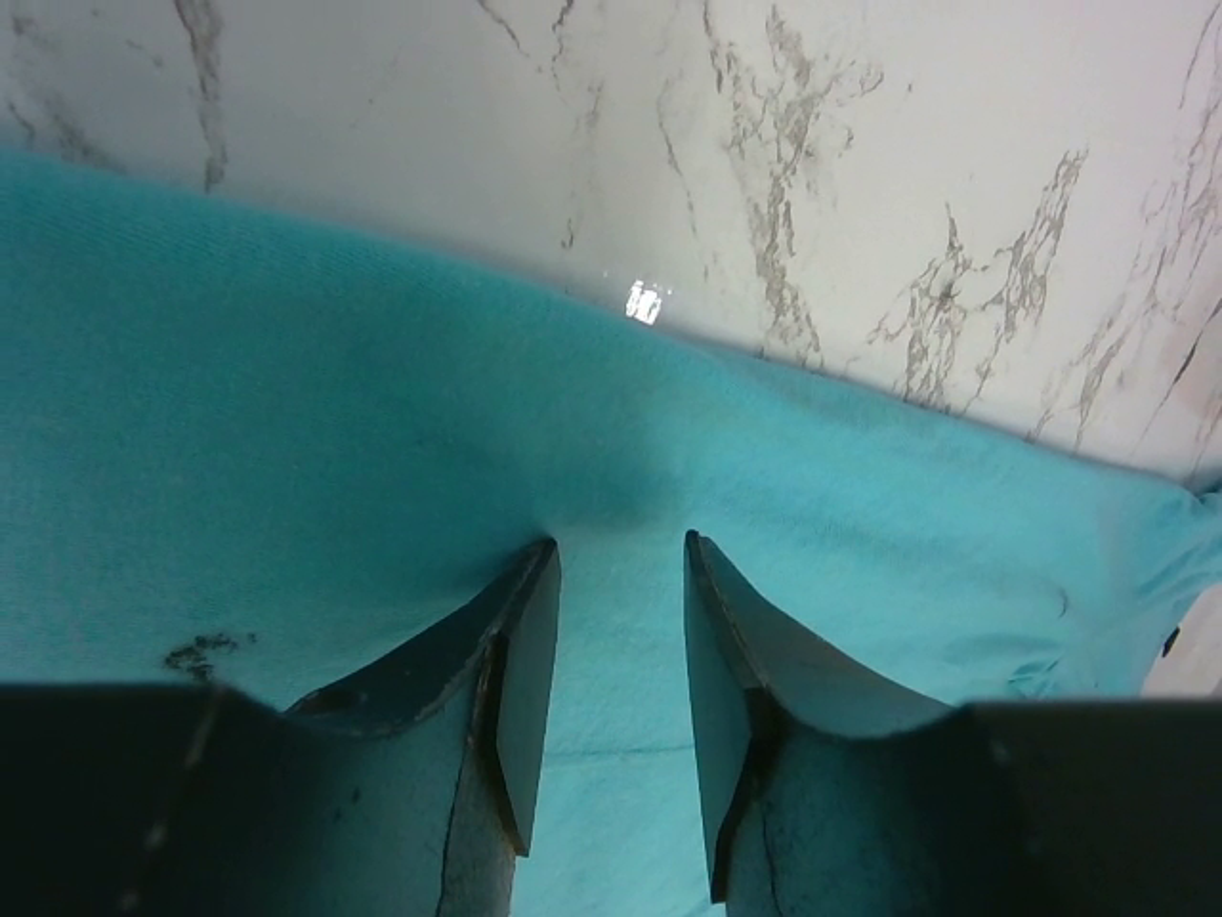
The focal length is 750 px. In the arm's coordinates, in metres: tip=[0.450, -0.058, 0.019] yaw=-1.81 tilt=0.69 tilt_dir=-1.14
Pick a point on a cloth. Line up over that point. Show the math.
Cloth: at (287, 430)
Where the gripper would land: (593, 537)
Gap right in the image ≈ -0.054 m
Gap up in the image ≈ 0.038 m
Image right, in the arm's axes = (cos(yaw), sin(yaw)) = (cos(-1.81), sin(-1.81)) = (-0.237, -0.972)
Image up, in the arm's axes = (-sin(yaw), cos(yaw)) = (0.972, -0.237)
Move = gap right × image right + gap up × image up = -0.054 × (-0.237, -0.972) + 0.038 × (0.972, -0.237) = (0.050, 0.043) m
Goal = tip + move = (0.450, -0.058) + (0.050, 0.043) = (0.500, -0.015) m
Distance to move = √(0.050² + 0.043²) = 0.066 m
Already lined up (within 0.02 m)? 0.066 ≥ 0.02, so no
